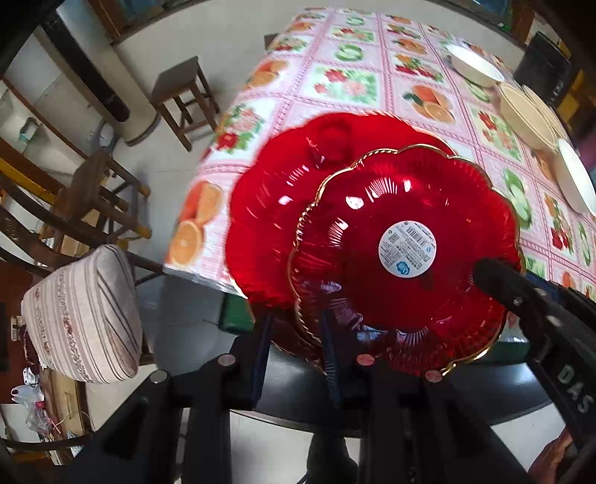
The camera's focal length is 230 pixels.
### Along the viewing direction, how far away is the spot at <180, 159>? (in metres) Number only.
1.194

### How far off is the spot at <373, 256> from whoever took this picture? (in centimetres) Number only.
15.8

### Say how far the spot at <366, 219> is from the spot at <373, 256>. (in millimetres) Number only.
29

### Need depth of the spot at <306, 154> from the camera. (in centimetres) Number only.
16.5

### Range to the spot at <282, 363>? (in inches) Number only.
6.3

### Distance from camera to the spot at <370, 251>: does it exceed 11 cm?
yes

